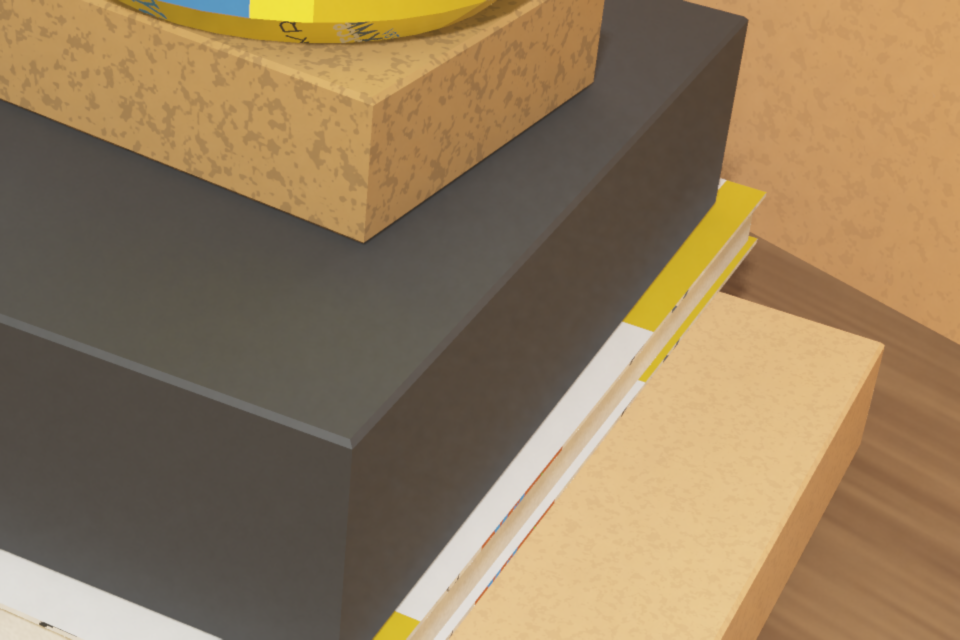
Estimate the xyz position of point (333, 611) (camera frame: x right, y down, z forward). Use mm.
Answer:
(-20, 39, 252)

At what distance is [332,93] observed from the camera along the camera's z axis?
26.7 centimetres

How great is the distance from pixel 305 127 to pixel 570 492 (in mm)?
85

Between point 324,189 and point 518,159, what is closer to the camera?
point 324,189

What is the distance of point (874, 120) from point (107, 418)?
223 millimetres

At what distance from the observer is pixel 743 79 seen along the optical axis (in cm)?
44.2

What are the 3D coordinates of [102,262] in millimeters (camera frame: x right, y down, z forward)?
(-53, -8, 267)

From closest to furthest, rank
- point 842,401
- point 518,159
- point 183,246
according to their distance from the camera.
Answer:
point 183,246 → point 518,159 → point 842,401

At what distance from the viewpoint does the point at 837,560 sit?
1.158 feet

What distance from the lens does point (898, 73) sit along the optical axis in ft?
1.344

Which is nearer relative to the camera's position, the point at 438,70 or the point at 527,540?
the point at 438,70

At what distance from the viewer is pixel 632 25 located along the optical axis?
35.4cm

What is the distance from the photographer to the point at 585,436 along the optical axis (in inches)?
12.92

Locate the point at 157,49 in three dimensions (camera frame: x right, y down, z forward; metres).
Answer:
(-0.048, -0.040, 0.281)

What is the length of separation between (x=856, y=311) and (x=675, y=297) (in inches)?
3.54

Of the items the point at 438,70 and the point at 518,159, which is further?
the point at 518,159

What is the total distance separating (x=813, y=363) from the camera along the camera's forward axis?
36.2cm

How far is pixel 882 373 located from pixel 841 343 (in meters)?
0.044

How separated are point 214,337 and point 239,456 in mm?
18

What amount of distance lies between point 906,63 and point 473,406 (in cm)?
17.4

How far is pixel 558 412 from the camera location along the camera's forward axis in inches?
12.56

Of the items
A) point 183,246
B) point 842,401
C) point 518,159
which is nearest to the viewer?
point 183,246

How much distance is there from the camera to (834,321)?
0.425 m
